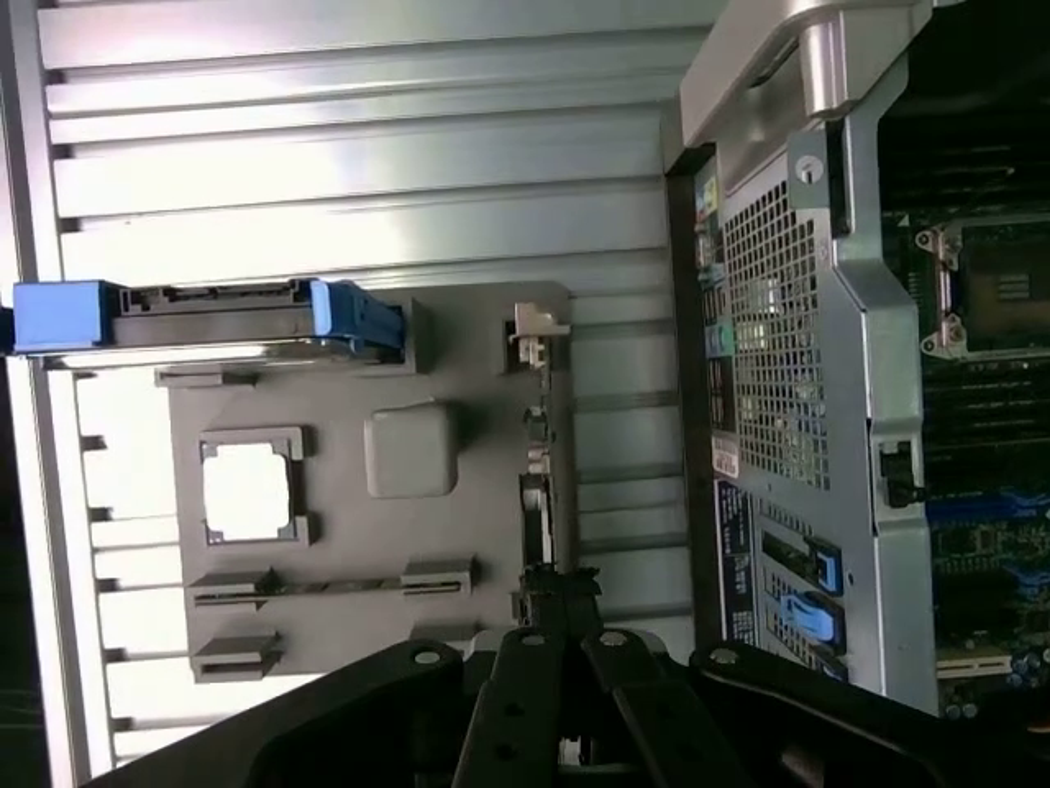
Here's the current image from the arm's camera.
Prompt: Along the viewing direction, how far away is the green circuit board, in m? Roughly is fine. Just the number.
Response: 0.34

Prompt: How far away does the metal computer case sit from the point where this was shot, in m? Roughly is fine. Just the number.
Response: 0.23

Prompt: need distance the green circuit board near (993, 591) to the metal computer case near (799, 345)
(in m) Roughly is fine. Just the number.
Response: 0.23

